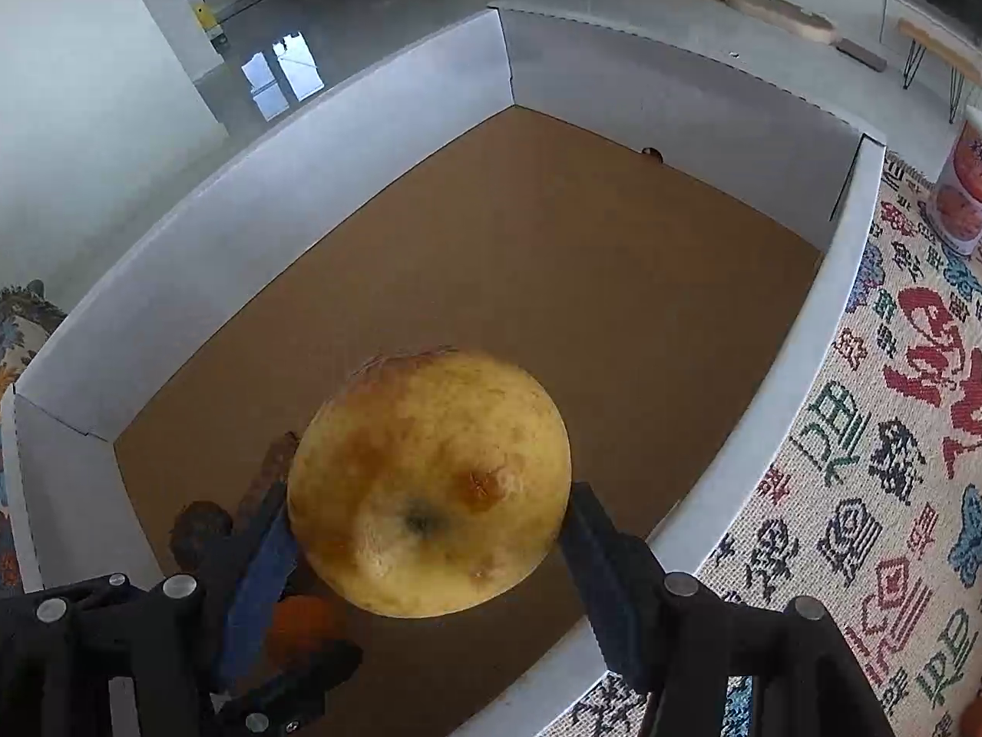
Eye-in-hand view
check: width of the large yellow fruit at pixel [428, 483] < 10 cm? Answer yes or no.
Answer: yes
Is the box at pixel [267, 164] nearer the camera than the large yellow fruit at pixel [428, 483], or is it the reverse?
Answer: That's the large yellow fruit.
